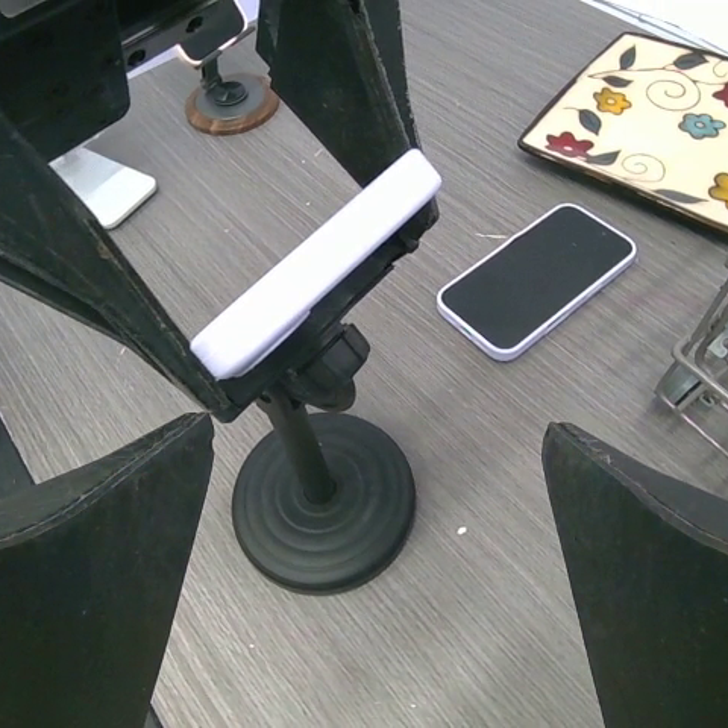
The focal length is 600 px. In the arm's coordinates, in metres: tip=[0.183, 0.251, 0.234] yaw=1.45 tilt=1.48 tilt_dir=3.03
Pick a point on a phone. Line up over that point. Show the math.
Phone: pixel (520, 291)
Spot straight below the gripper: (411, 618)
Error right in the picture ≈ 0.084 m
Error up in the picture ≈ 0.217 m
Picture right, in the arm's axes = (cos(yaw), sin(yaw)) = (cos(1.45), sin(1.45)) = (0.121, 0.993)
Picture up, in the arm's axes = (-sin(yaw), cos(yaw)) = (-0.993, 0.121)
Move = error right × picture right + error up × picture up = 0.084 × (0.121, 0.993) + 0.217 × (-0.993, 0.121) = (-0.205, 0.110) m
Target = tip + move = (0.183, 0.251) + (-0.205, 0.110) = (-0.022, 0.361) m
Distance to move = √((-0.205)² + 0.110²) = 0.233 m
Lined up to begin with (within 0.02 m)? 0.233 ≥ 0.02, so no
